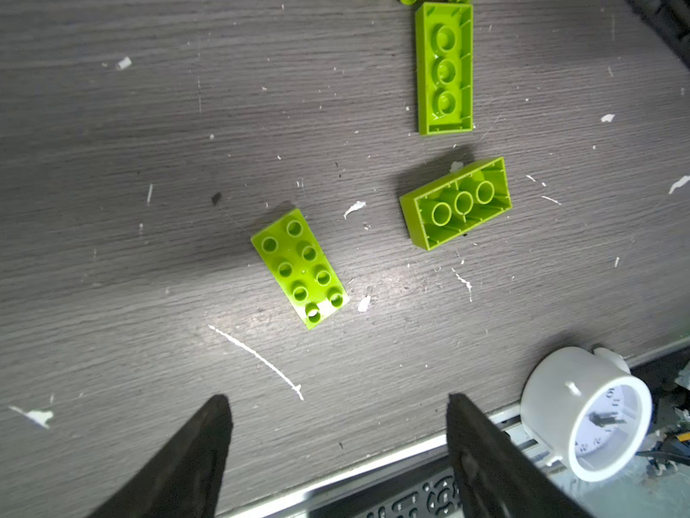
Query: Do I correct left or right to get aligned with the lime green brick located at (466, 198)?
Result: right
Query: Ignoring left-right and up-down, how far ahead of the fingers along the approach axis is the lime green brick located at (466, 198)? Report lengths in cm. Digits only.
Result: 11
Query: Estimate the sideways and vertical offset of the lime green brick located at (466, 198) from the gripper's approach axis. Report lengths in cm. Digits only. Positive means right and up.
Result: [8, 3]
